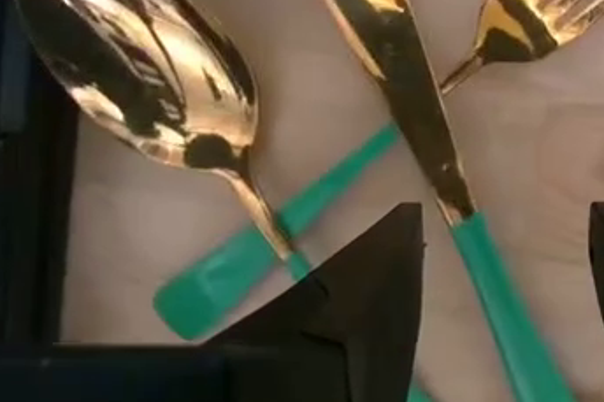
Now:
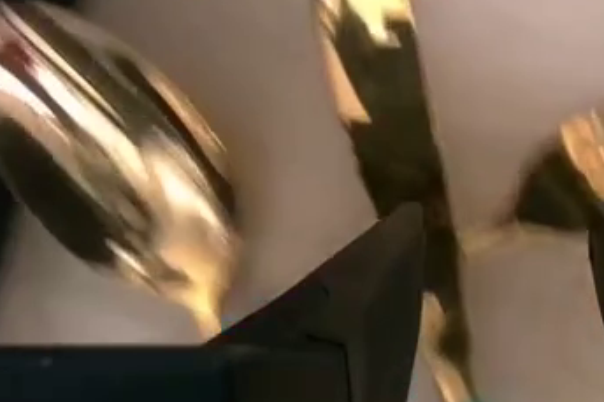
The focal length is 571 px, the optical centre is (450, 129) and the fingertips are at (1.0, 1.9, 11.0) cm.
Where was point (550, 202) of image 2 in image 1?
[507, 38]
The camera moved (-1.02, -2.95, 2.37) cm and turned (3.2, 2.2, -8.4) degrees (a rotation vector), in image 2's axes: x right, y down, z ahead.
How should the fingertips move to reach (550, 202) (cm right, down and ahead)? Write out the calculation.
Match in image 1: (507, 38)
Lens distortion: small
With the camera's turn undone = (507, 38) rotated by (-3.2, -2.2, 8.4) degrees = (495, 78)
Shift in y = 78 − 202 = -124 px
Pixels from centre = 78 − 129 = -51 px
Depth = (focal length × move down − pixels from centre × move ahead) ÷ shift = (571 × (-2.95) − (-51) × 2.37) ÷ (-124) = (-1684.45 − (-120.87)) ÷ (-124) = -1563.58 ÷ (-124) = 12.6 cm
Right of the camera = (x − centre x) × depth ÷ focal length = (550 − 450) × 12.6 ÷ 571 = 2.2 cm
Down from the camera = (y − centre y) × depth ÷ focal length = (202 − 129) × 12.6 ÷ 571 = 1.6 cm
From the fingertips = (right, down, depth) − fingertips = (2.2, 1.6, 12.6) − (1.0, 1.9, 11.0) = (1.2, -0.3, 1.6) cm
Between the fingers? no
